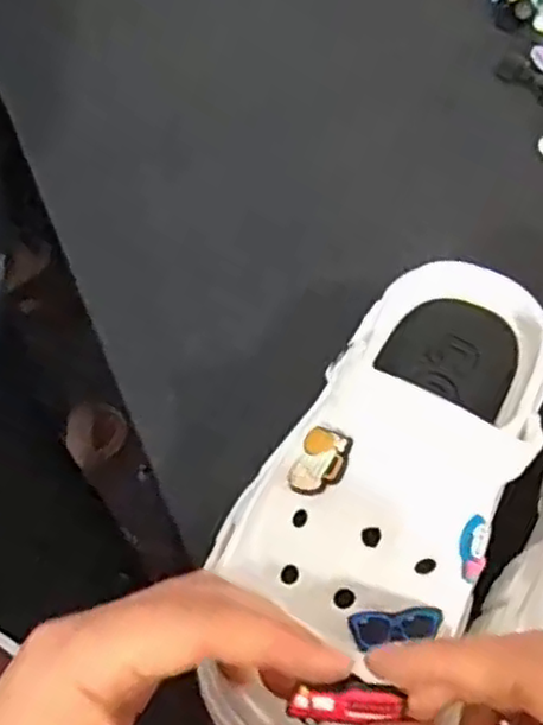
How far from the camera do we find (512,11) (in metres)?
0.62

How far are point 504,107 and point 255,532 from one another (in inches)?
15.21

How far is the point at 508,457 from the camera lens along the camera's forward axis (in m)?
0.32

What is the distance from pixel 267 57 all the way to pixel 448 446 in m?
0.38

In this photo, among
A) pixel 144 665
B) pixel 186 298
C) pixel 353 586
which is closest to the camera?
pixel 144 665

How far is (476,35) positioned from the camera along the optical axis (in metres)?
0.61

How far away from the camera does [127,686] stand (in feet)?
0.69

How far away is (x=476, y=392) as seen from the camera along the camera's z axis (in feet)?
1.23

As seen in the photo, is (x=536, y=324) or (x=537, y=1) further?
(x=537, y=1)

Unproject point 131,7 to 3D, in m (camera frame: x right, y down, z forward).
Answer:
(-0.098, -0.247, 0.609)

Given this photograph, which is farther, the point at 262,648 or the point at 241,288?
the point at 241,288

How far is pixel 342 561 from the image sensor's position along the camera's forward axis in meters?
0.30

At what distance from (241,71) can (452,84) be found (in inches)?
5.76

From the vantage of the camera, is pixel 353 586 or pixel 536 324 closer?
pixel 353 586

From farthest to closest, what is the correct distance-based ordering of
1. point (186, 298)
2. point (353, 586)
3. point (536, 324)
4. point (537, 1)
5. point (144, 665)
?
point (537, 1)
point (186, 298)
point (536, 324)
point (353, 586)
point (144, 665)

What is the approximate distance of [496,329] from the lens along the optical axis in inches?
15.55

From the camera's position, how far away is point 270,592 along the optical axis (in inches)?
11.96

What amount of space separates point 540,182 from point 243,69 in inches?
8.46

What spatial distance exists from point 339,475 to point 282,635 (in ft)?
0.32

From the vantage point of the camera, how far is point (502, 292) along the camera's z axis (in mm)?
401

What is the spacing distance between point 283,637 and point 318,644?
0.035ft

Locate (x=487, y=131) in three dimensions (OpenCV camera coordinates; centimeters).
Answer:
(14.5, -15.3, 56.3)

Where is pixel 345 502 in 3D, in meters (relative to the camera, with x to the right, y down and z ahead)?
(0.028, 0.054, 0.307)
